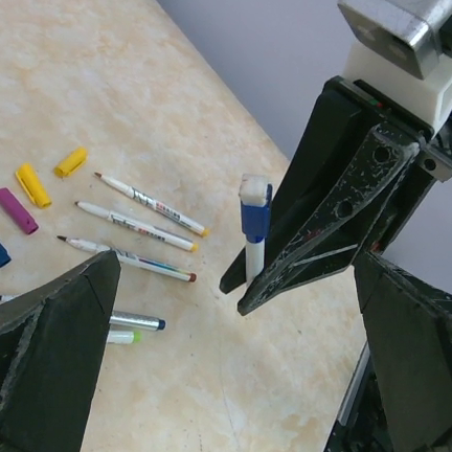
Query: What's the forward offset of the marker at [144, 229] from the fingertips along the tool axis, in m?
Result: about 0.161 m
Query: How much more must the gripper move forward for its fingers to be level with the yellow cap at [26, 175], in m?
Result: about 0.161 m
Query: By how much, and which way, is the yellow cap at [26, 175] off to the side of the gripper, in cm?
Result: left 18.0 cm
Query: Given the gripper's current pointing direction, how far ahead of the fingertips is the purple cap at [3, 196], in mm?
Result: about 131 mm
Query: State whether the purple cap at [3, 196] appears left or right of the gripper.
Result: left
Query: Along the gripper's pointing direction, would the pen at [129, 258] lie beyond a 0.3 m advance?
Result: no
